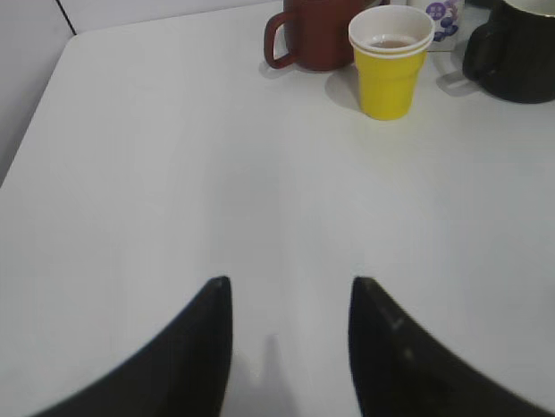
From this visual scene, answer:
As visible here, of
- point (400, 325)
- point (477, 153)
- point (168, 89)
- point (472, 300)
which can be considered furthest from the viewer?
point (168, 89)

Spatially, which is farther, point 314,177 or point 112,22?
point 112,22

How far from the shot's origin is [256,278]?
32.6cm

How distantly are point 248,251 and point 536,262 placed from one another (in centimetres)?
20.2

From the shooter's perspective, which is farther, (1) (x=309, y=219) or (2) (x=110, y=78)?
(2) (x=110, y=78)

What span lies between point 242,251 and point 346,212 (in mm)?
88

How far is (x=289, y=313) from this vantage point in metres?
0.304

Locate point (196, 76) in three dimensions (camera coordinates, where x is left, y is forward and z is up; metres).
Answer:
(0.095, 0.507, 0.153)

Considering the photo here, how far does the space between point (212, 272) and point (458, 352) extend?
17.5 cm

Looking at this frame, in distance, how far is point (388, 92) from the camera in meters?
0.386

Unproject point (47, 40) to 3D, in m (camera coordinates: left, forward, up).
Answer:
(0.299, 0.571, 0.219)

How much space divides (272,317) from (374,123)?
8.46 inches

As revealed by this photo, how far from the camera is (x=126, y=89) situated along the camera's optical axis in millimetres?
510

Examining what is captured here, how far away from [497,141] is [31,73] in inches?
20.94

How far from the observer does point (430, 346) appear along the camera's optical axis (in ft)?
0.278

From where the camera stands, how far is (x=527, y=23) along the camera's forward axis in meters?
0.357

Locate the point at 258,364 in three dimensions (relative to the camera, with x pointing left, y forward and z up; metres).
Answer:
(0.012, 0.286, -0.099)

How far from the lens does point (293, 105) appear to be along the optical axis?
1.477 feet

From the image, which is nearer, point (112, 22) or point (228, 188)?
point (228, 188)

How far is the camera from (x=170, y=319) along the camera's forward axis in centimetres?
31.5

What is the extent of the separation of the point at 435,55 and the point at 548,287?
0.284 metres

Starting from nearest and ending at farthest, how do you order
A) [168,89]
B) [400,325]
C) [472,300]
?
[400,325], [472,300], [168,89]

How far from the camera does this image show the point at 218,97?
47.5cm
